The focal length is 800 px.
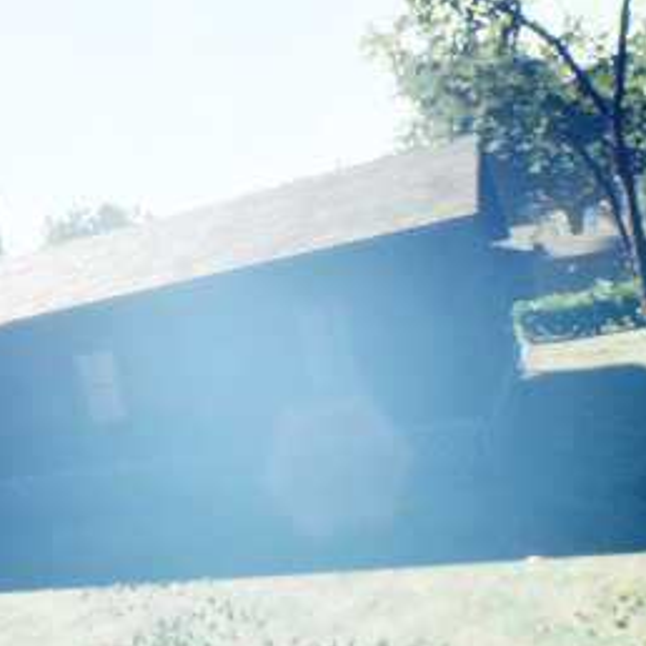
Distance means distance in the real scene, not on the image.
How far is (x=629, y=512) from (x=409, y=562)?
3090mm

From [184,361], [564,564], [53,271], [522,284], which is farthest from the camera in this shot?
[522,284]

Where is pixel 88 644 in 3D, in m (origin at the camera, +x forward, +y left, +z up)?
(9.78, 2.94, -3.96)

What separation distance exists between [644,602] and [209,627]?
15.4 ft

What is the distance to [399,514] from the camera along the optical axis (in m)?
13.4

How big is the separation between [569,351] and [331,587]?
2379cm

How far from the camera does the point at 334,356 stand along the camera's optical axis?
25731 mm

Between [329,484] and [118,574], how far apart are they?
5.23 m

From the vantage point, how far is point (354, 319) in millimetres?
15197

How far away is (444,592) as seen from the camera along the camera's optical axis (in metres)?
9.84

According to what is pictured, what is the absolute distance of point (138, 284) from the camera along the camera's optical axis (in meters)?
15.3

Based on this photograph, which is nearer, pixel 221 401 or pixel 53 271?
pixel 221 401

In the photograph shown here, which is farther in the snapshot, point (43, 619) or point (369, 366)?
point (369, 366)

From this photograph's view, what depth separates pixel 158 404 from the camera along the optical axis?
16.3 metres

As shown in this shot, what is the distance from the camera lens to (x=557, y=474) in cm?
1440

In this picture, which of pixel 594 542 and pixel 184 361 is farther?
pixel 184 361

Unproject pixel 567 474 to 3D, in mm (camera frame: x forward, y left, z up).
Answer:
(14289, -3871, -2467)

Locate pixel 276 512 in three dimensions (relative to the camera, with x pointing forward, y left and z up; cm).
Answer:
(1495, 97, -344)

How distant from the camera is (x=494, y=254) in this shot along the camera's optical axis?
195ft

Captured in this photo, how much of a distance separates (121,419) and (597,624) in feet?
35.1

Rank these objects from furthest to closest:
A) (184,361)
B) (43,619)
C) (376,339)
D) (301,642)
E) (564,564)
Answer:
(184,361), (376,339), (43,619), (564,564), (301,642)

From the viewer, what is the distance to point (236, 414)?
15.9 meters

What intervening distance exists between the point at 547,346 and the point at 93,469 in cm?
2390
